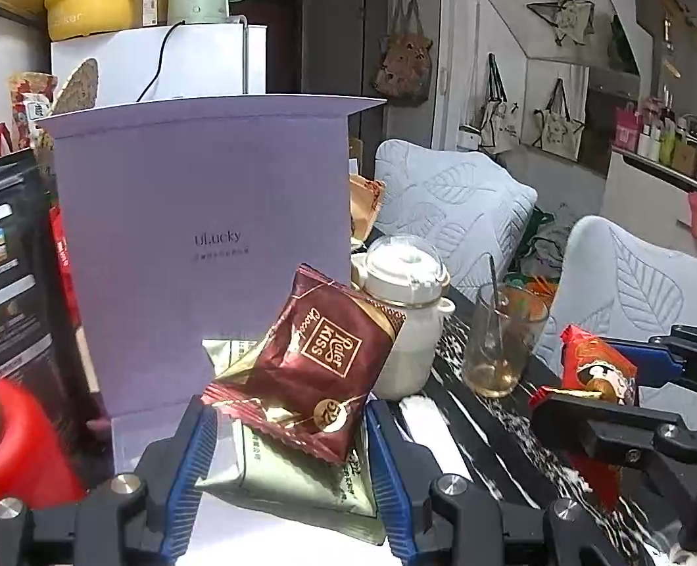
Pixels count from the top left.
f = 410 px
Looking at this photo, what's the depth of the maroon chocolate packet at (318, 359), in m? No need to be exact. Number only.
0.11
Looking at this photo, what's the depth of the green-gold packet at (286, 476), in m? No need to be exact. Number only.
0.09
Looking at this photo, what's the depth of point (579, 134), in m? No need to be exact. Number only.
2.21
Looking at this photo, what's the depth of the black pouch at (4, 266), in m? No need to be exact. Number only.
0.19
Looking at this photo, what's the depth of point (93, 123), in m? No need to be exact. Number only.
0.20
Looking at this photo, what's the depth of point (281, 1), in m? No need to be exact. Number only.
3.05
